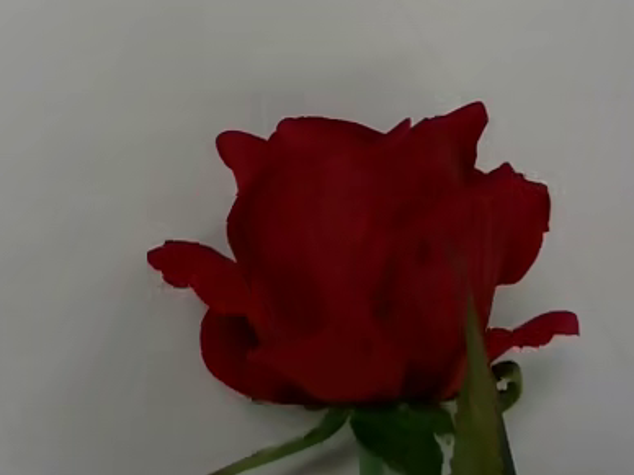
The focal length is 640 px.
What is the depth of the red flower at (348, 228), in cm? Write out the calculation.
True span: about 5.6 cm
Opposite edges: (339, 121), (363, 402)
Span in the image = sqrt((363 - 339)^2 + (402 - 121)^2) = 282 px
Distance from the camera = focal length * true span / span in the image = 640 * 5.6 / 282 = 12.7 cm
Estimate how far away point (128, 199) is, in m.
0.168
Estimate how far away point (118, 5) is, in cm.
18.4
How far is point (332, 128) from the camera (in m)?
0.132
